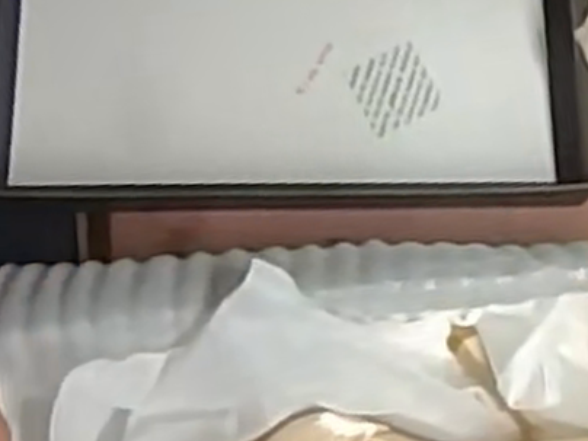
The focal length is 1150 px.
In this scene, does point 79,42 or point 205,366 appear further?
point 79,42

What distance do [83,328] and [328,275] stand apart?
101 millimetres

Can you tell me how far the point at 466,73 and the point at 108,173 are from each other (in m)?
0.188

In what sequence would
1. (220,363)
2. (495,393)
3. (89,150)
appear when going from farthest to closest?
(89,150), (495,393), (220,363)

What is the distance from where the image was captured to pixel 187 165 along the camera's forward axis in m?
0.573

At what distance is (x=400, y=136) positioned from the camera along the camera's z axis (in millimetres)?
580

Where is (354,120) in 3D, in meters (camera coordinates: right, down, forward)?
(0.031, -0.051, 0.581)

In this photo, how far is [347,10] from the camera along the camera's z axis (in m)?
0.599

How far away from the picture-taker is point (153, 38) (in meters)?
0.595

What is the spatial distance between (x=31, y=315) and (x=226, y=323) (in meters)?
0.080

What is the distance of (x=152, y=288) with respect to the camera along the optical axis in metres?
0.476

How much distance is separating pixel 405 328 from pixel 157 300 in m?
0.121

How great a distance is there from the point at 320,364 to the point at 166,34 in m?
0.215

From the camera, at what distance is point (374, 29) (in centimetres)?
59.4

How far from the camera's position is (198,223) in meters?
0.578

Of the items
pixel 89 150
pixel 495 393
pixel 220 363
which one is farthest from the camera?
pixel 89 150

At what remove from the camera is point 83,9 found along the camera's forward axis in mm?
600

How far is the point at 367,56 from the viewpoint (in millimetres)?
590

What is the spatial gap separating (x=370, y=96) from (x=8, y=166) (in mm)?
183

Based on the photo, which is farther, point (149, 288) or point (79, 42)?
point (79, 42)

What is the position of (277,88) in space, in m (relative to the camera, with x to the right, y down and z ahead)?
(-0.009, -0.068, 0.587)

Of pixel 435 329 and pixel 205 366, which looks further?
pixel 435 329

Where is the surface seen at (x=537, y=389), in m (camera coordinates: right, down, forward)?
(0.107, 0.074, 0.507)
